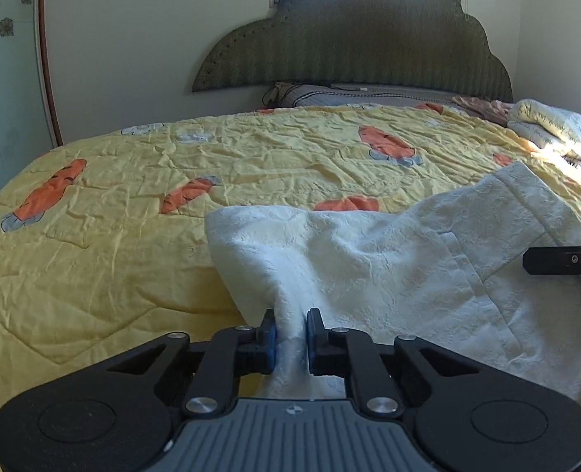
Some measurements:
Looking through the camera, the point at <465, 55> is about 144.2 centimeters away.
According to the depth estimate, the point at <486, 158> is 51.8 centimeters from the camera.
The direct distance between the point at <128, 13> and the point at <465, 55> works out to 188.2 centimeters.
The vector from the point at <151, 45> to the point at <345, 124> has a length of 110.7 centimeters.
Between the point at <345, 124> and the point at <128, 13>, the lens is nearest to the point at <345, 124>.
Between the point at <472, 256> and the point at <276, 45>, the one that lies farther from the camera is the point at <276, 45>.
